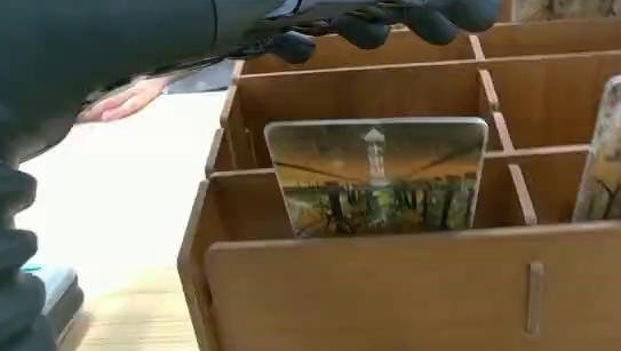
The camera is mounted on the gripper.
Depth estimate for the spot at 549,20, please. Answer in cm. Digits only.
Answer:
20.2
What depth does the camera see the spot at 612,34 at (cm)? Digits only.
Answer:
19.7
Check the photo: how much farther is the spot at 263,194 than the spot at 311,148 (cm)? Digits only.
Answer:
4.5
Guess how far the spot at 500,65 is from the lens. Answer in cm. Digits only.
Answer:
18.9
